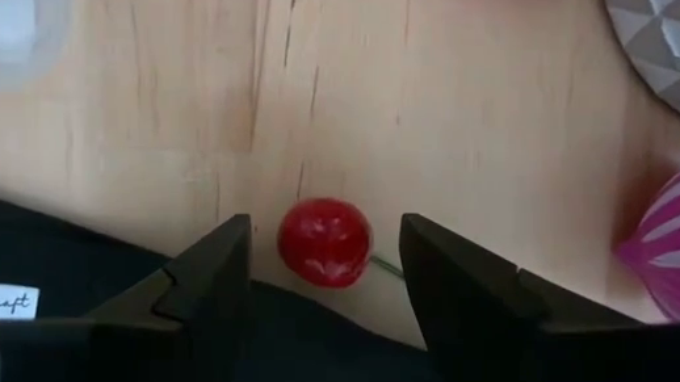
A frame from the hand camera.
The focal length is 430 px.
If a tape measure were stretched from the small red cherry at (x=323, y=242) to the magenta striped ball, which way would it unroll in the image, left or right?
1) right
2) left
1
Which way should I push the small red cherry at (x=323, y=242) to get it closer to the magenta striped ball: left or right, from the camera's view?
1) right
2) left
1
